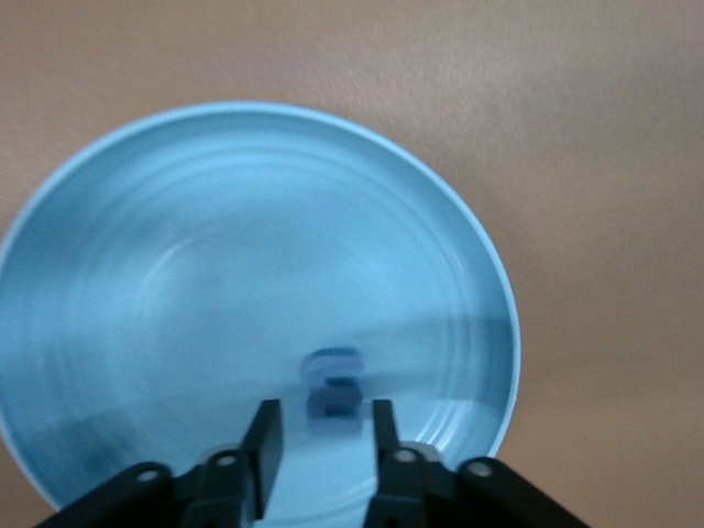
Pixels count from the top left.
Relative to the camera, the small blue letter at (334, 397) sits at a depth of 17.8 centimeters.
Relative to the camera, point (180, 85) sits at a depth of 15.7 centimeters.
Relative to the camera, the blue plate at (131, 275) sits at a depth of 16.9 centimeters.
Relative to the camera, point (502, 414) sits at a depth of 16.8 centimeters.
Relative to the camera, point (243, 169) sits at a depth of 16.0 centimeters.
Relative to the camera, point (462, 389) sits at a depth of 18.2 centimeters.
